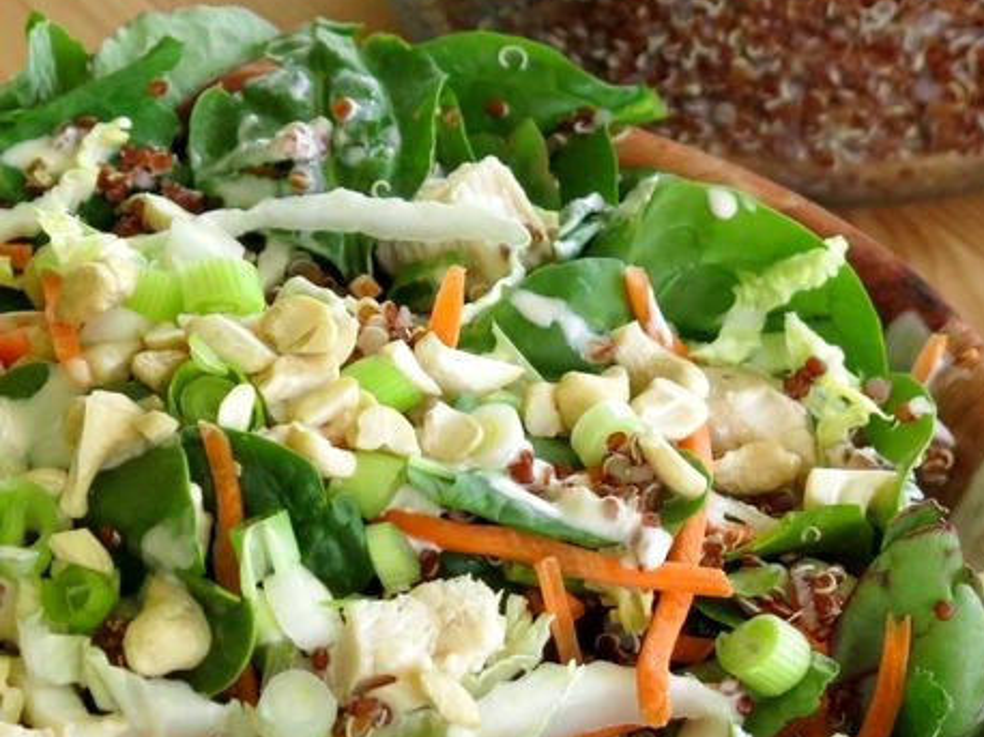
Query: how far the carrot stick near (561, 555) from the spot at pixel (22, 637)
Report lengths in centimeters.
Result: Close to 8.1 cm.
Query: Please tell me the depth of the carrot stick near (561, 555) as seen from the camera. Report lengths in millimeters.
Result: Maybe 487 mm.
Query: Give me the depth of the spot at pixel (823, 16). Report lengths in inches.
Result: Around 24.0 in.
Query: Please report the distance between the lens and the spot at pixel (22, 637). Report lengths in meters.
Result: Estimated at 0.471 m.
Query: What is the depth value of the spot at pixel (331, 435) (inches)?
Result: About 19.2 in from the camera.
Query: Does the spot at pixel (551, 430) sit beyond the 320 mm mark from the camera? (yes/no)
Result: yes
